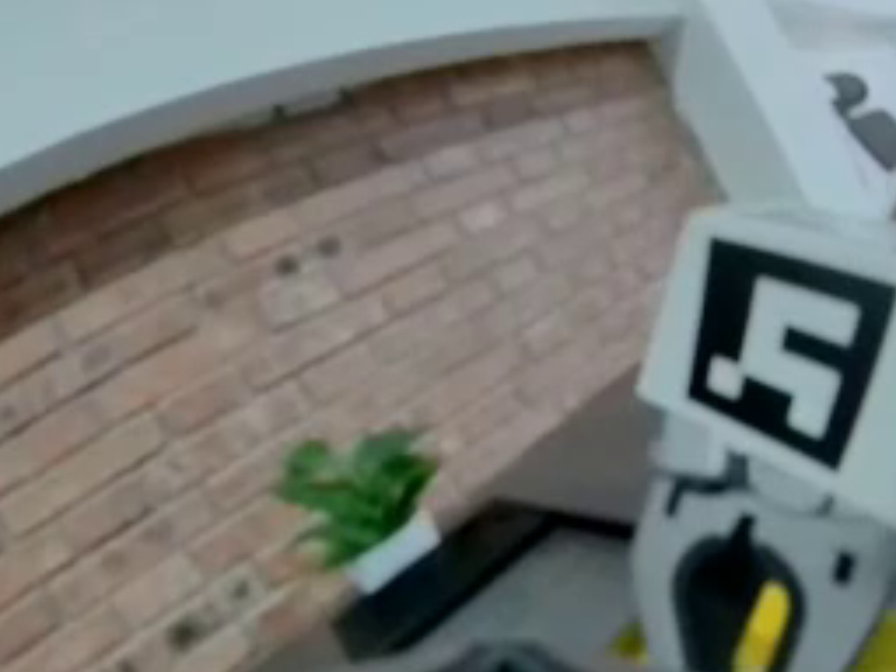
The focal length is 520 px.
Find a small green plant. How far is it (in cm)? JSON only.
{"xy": [365, 495], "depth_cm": 48.1}
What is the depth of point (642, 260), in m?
1.03
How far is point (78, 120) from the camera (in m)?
0.45
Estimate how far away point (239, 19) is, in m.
0.55
